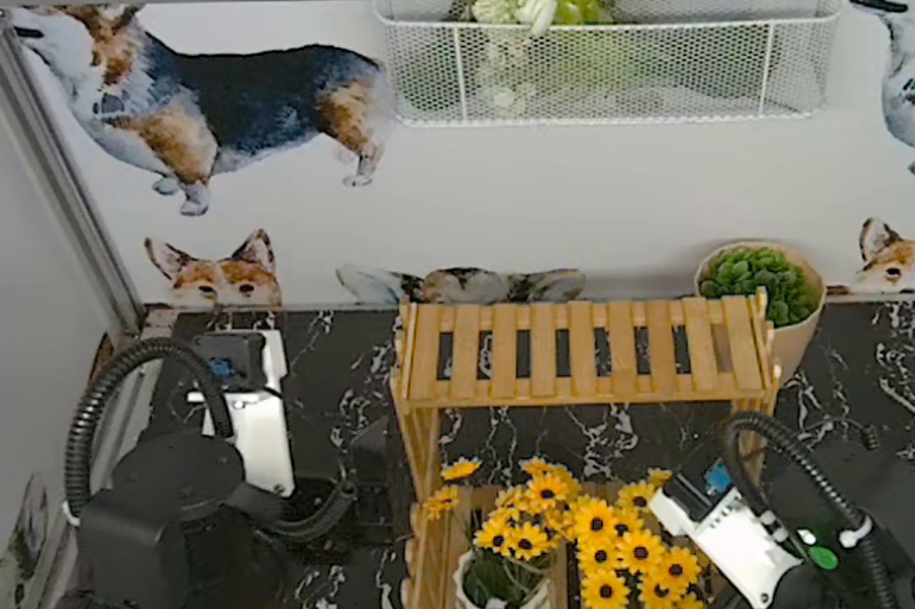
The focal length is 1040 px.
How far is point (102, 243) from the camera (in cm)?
116.9
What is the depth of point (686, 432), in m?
1.12
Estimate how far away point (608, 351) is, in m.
0.82
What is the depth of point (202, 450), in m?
0.49
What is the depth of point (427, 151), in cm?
111.8
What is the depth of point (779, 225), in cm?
121.1
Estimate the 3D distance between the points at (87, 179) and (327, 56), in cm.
31.2
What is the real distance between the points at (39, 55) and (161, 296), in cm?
32.1
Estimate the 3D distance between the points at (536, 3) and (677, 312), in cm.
27.1
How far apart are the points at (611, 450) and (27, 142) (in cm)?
66.9
